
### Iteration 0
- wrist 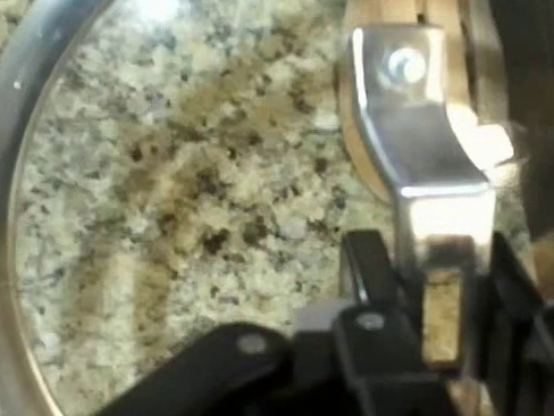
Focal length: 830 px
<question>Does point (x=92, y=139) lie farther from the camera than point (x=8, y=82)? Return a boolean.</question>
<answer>True</answer>
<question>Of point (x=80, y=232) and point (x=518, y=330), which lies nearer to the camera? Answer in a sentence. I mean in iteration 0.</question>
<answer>Between point (x=80, y=232) and point (x=518, y=330), the one closer to the camera is point (x=518, y=330).</answer>
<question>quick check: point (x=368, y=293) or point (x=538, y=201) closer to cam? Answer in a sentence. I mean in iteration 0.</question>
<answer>Looking at point (x=368, y=293) and point (x=538, y=201), what sits nearer the lens is point (x=368, y=293).</answer>

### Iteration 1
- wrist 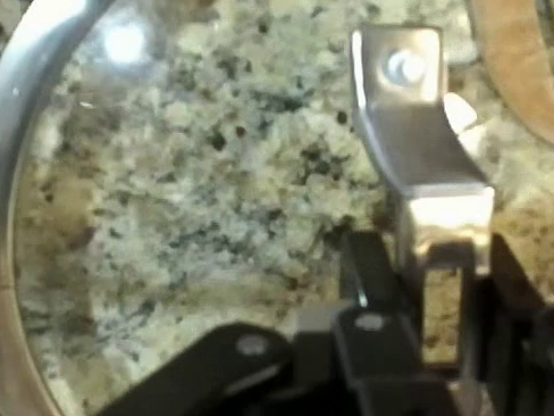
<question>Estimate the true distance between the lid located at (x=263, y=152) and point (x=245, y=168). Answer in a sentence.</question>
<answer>Going straight from the lid located at (x=263, y=152) to point (x=245, y=168) covers 0.6 cm.</answer>

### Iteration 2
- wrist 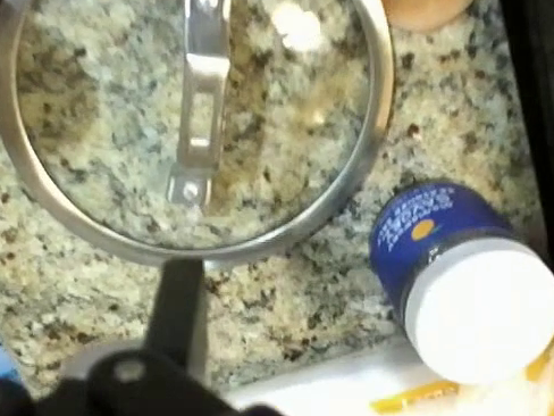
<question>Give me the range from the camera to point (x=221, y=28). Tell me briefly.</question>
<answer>Point (x=221, y=28) lies at roughly 35.9 cm from the camera.</answer>
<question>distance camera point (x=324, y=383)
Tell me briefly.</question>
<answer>Point (x=324, y=383) has a depth from the camera of 40.0 cm.</answer>

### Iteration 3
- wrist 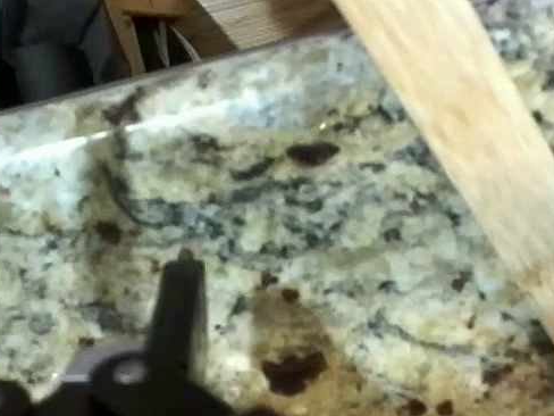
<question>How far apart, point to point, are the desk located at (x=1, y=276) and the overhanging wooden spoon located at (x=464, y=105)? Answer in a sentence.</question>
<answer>The desk located at (x=1, y=276) and the overhanging wooden spoon located at (x=464, y=105) are 11.0 cm apart.</answer>
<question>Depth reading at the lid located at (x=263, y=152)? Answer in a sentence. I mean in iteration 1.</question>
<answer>Looking through the camera, the lid located at (x=263, y=152) is about 19.5 cm away.</answer>
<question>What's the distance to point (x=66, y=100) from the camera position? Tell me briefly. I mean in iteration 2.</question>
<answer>Point (x=66, y=100) sits 36.3 cm from the camera.</answer>

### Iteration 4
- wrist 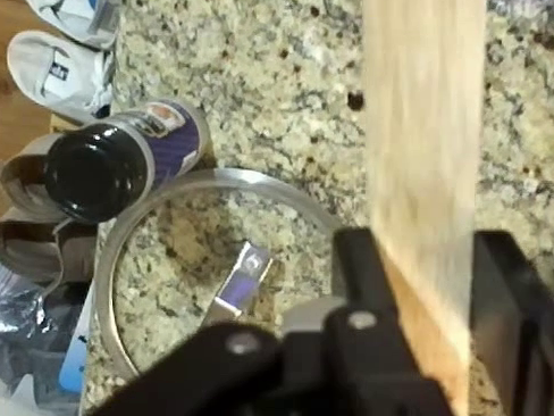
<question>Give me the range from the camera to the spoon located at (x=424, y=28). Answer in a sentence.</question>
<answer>The range from the camera to the spoon located at (x=424, y=28) is 15.5 cm.</answer>
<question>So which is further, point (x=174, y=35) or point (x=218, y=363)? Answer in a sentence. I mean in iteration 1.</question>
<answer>When point (x=174, y=35) and point (x=218, y=363) are compared by camera distance, the farther is point (x=174, y=35).</answer>
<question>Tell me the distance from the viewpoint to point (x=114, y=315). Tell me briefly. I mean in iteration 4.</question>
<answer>The distance from the camera to point (x=114, y=315) is 52.0 cm.</answer>

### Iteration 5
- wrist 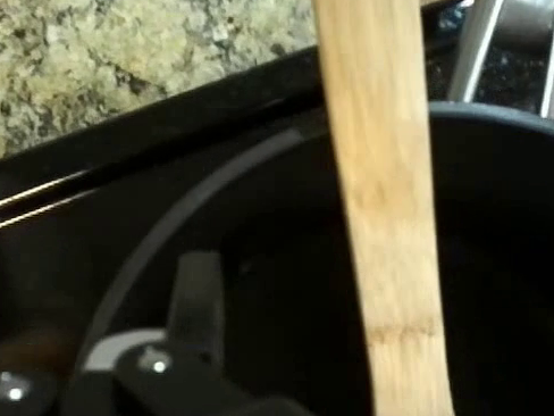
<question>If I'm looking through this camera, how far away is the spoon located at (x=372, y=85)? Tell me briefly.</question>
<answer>The depth of the spoon located at (x=372, y=85) is 15.1 cm.</answer>
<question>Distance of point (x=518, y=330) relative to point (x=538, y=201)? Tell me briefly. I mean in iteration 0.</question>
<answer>The 3D distance between point (x=538, y=201) and point (x=518, y=330) comes to 14.1 cm.</answer>
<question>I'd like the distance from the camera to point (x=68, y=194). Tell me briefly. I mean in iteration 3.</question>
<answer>In camera coordinates, point (x=68, y=194) has a depth of 18.6 cm.</answer>
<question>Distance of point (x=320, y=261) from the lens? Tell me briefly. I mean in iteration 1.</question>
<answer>Point (x=320, y=261) is at a depth of 20.3 cm.</answer>
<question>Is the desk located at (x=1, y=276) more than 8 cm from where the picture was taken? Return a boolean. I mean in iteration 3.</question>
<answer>True</answer>
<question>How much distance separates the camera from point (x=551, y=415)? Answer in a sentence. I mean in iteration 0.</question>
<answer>The distance between the camera and point (x=551, y=415) comes out to 12.8 cm.</answer>
